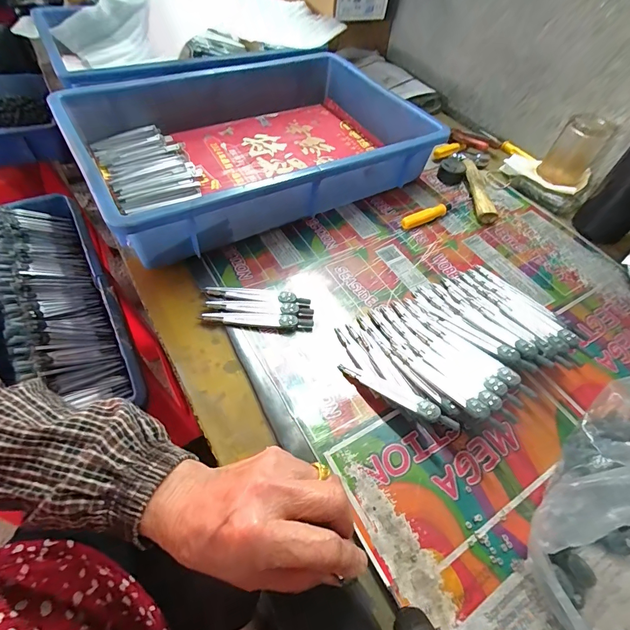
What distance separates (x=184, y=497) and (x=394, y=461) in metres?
0.161

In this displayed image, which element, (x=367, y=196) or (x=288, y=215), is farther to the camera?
(x=367, y=196)

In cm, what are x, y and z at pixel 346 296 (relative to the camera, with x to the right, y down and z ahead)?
(3.4, -2.0, 39.3)

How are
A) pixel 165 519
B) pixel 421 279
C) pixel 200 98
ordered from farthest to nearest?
pixel 200 98 → pixel 421 279 → pixel 165 519

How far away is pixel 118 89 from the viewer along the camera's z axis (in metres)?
0.463

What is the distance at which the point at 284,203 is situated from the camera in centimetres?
40.4

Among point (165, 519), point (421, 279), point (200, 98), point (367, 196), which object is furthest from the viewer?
point (200, 98)

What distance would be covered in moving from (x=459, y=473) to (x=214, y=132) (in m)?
0.559

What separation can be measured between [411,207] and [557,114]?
0.271 meters

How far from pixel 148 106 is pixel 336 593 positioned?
60.3cm

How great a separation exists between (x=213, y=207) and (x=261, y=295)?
99 mm

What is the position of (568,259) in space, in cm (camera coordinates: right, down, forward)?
(32.4, -7.1, 45.7)

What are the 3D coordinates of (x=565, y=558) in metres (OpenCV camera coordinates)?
(0.180, 0.175, 0.256)

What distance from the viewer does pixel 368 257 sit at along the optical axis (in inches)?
17.04

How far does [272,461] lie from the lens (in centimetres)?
21.9

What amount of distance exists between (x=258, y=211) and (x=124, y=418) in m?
0.245

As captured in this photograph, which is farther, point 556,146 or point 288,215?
point 556,146

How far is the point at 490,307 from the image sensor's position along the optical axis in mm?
371

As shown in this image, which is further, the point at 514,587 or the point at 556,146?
the point at 556,146

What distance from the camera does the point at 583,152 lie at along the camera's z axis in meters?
0.490

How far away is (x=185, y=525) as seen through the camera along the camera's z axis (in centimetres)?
21.0

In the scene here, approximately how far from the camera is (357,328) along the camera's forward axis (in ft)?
1.200

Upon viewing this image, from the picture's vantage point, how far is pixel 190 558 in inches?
8.13
